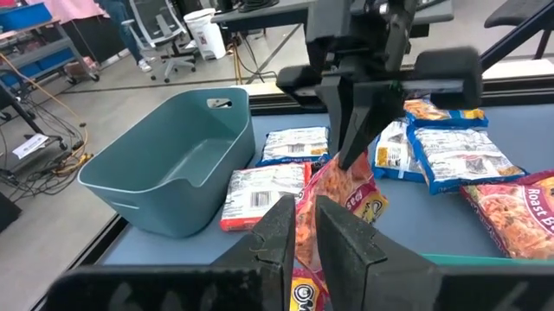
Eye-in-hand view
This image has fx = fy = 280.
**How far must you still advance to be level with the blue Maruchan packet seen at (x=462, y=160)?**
approximately 24 centimeters

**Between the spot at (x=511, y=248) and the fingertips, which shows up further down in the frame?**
the spot at (x=511, y=248)

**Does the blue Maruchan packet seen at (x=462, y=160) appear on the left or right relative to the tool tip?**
right

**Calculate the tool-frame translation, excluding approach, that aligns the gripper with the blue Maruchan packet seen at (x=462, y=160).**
22 centimeters right; 7 centimeters down

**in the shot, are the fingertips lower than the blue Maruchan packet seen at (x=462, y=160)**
yes

